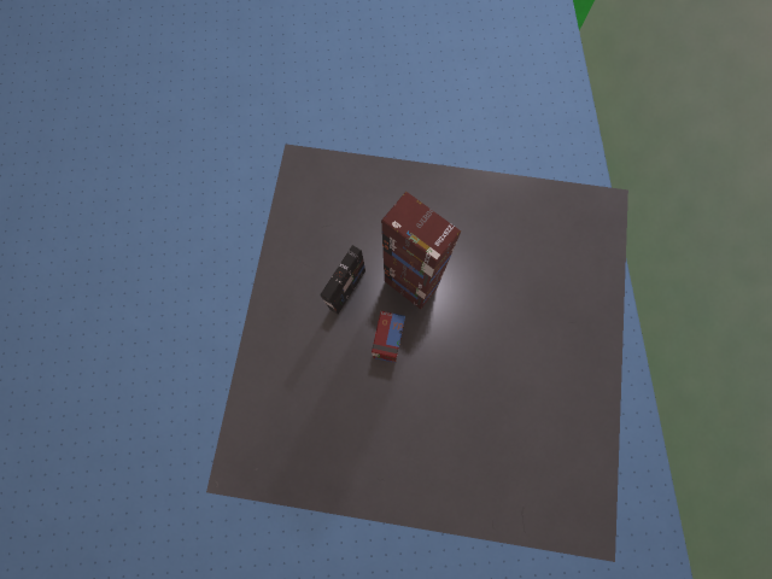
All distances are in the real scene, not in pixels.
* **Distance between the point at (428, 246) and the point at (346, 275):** 0.11 m
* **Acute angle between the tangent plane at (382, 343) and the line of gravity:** 90 degrees
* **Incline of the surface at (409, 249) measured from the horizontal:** 89 degrees
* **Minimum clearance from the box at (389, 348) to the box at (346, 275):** 0.04 m
